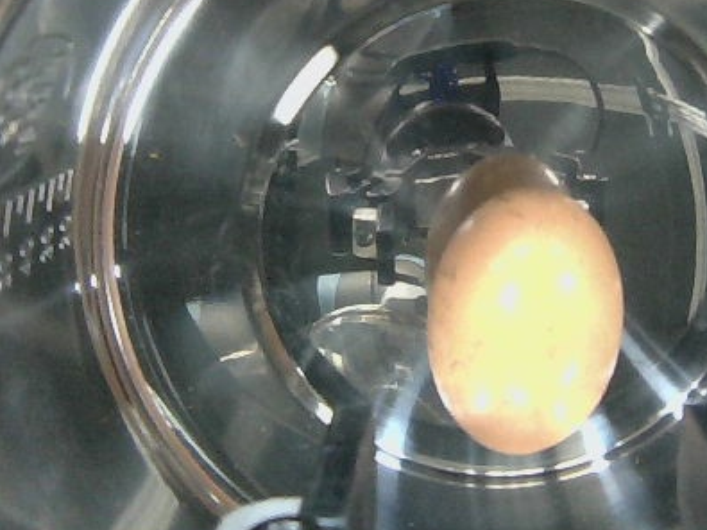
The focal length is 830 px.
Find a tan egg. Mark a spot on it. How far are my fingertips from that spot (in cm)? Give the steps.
Where the fingertips would meet: pixel (525, 449), depth ≈ 16.0 cm
Tan egg: pixel (525, 292), depth ≈ 15.3 cm
Ahead = object depth - fingertip depth = 15.3 - 16.0 = -0.7 cm
Right of the fingertips ≈ -0.1 cm
Down from the fingertips ≈ -3.2 cm
Distance = √(ahead² + right² + down²) = √((-0.7)² + (-0.1)² + (-3.2)²) = 3.3 cm
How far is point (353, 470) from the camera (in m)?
0.13
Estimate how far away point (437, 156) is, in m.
0.21
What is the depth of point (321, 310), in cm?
21.8
